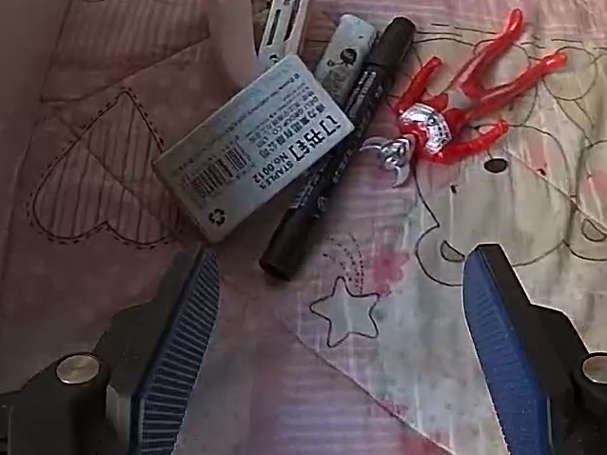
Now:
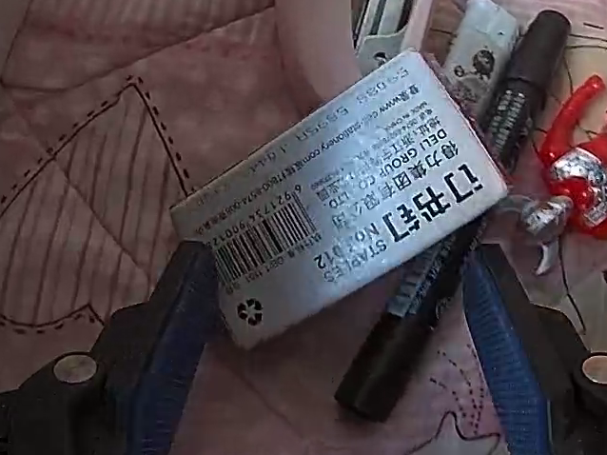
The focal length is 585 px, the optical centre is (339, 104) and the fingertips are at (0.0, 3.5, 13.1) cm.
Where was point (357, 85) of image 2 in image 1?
[261, 76]
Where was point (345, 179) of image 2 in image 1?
[264, 130]
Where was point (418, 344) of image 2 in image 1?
[307, 226]
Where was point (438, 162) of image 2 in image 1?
[314, 115]
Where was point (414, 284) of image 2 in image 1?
[303, 189]
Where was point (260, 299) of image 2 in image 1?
[222, 208]
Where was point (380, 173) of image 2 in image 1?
[283, 124]
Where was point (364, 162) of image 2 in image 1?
[274, 119]
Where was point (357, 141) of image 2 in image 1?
[267, 108]
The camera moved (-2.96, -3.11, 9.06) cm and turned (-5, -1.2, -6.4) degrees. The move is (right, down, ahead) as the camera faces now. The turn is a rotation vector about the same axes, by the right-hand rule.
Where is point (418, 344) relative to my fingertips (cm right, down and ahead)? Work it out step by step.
Same point in image 1: (307, 226)
Lens distortion: significant, but it mostly cancels in the depth
Without the rotation = (307, 226) rotated by (5, 1.2, 6.4) degrees = (309, 170)
Disparity in y = 170 - 344 = -174 px
Pixels from centre = 170 - 104 = 66 px
Depth = (focal length * move down - pixels from centre * move ahead) / disparity = (585 * (-3.11) - 66 * 9.06) / (-174) = (-1819.35 - 597.96) / (-174) = -2417.31 / (-174) = 13.9 cm
Right of the camera: about 2.0 cm
Down from the camera: about 6.1 cm
Offset = (right, down, depth) - fingertips = (2.0, 6.1, 13.9) - (0.0, 3.5, 13.1) = (2.0, 2.6, 0.8) cm
Between the fingers? no
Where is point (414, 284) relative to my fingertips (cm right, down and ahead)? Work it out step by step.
Same point in image 1: (303, 189)
Lens distortion: small
Without the rotation = (303, 189) rotated by (5, 1.2, 6.4) degrees = (309, 134)
Disparity in y = 134 - 284 = -150 px
Pixels from centre = 134 - 104 = 30 px
Depth = (focal length * move down - pixels from centre * move ahead) / disparity = (585 * (-3.11) - 30 * 9.06) / (-150) = (-1819.35 - 271.8) / (-150) = -2091.15 / (-150) = 13.9 cm
Right of the camera: about 1.9 cm
Down from the camera: about 4.4 cm
Offset = (right, down, depth) - fingertips = (1.9, 4.4, 13.9) - (0.0, 3.5, 13.1) = (1.9, 0.9, 0.8) cm
Between the fingers? maybe
